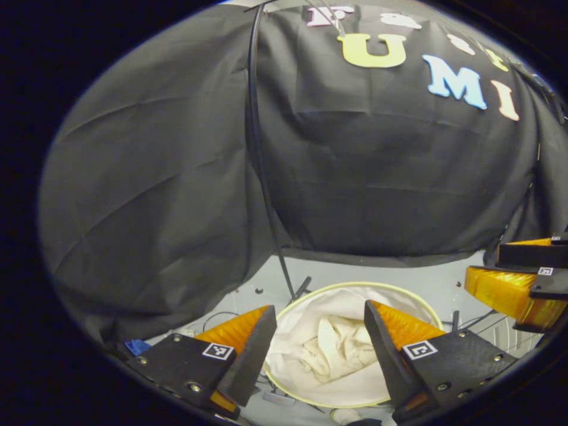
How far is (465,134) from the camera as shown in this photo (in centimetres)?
47.2

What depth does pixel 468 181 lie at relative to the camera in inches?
23.22

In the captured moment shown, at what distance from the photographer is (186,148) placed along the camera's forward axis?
0.676m

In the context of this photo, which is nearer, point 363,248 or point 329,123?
point 329,123

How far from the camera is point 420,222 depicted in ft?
2.701

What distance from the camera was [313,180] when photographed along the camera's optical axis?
90.3cm

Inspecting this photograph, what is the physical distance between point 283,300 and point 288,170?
0.829 m

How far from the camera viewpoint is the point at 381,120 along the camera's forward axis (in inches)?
24.41

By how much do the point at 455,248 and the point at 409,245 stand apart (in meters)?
0.363

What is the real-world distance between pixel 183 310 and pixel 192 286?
0.226 m

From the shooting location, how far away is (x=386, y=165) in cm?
72.6

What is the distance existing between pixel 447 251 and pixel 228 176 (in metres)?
1.411

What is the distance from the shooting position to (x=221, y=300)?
108.6 centimetres

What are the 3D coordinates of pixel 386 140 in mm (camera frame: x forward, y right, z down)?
(664, 419, -357)

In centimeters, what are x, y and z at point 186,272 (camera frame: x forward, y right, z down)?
(86.8, -53.0, 34.6)

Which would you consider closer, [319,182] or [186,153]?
[186,153]

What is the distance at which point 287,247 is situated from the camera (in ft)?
4.227

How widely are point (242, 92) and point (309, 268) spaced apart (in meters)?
1.207

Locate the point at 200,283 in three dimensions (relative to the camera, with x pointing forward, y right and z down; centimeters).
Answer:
(94.6, -49.3, 44.2)

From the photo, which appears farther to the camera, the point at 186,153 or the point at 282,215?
the point at 282,215

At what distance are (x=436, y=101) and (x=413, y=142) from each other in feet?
0.850
